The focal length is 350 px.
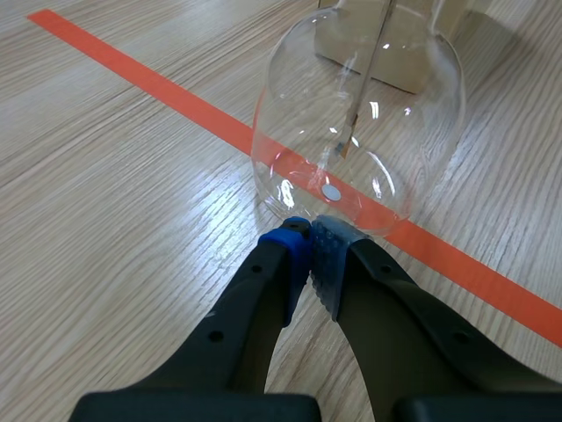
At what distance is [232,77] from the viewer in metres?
0.254

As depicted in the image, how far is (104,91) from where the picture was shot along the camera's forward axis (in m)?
0.236

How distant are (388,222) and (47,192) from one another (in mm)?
189

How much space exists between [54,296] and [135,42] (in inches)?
8.24

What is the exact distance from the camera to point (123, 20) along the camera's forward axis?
0.287m

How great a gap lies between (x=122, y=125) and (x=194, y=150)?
0.171 ft

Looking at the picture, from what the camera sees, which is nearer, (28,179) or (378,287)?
(378,287)

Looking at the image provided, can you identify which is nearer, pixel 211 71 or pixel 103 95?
pixel 103 95

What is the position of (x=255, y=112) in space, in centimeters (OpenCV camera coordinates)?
(-1.9, -7.0, 22.8)

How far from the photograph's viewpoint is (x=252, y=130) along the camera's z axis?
22.4 cm

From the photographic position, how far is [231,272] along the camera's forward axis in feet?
0.558

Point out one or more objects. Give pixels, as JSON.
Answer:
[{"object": "flask", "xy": [361, 115]}]

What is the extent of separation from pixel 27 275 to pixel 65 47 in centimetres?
19.2

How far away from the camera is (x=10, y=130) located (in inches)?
8.28

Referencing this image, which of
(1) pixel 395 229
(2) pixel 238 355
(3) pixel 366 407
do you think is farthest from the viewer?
(1) pixel 395 229

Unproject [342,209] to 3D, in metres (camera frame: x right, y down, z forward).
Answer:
(0.036, -0.005, 0.216)

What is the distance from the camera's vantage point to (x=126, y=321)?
0.153 metres

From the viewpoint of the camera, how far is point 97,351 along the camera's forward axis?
0.146 metres
